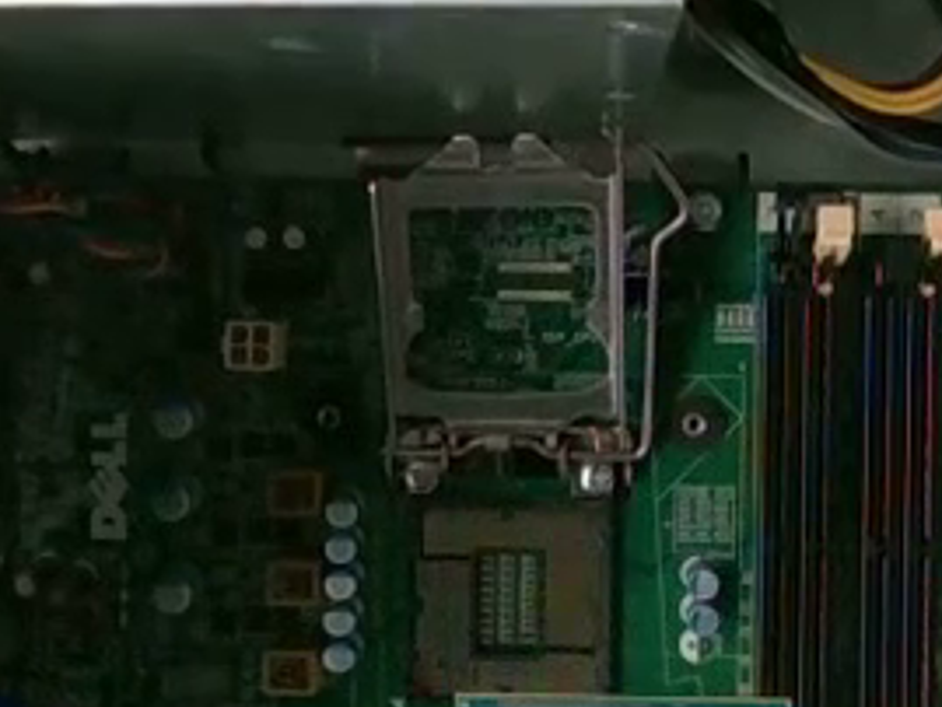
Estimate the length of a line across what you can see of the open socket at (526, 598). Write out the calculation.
Real span ~ 3.9 cm
Edge pixels: (418, 598), (611, 598)
Span in the image = 611 - 418 = 193 px
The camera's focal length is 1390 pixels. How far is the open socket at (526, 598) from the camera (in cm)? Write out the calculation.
Distance from the camera = focal length * real span / span in the image = 1390 * 3.9 / 193 = 28.1 cm
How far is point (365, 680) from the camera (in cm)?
28.5
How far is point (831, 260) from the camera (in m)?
0.275
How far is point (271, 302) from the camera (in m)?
0.284
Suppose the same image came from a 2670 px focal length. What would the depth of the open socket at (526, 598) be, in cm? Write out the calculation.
Distance from the camera = focal length * real span / span in the image = 2670 * 3.9 / 193 = 54.0 cm
